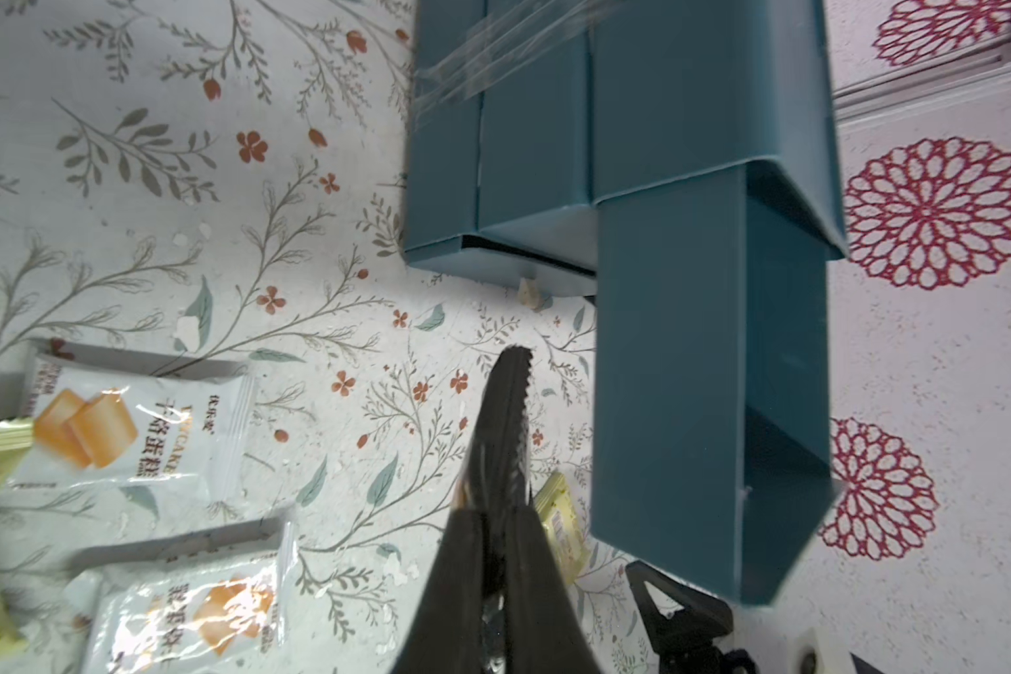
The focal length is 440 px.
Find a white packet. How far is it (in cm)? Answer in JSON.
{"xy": [125, 427], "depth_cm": 17.8}
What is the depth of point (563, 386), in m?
0.408
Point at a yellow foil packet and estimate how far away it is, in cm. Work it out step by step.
Location: (563, 526)
Edges: (546, 480), (577, 574)
Apparent span = sqrt((577 - 546)^2 + (574 - 480)^2) = 99 px
Physical span: about 9.0 cm
Depth = focal length * physical span / apparent span = 440 * 9.0 / 99 = 40.0 cm
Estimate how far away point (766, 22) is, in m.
0.158
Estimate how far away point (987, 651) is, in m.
0.510
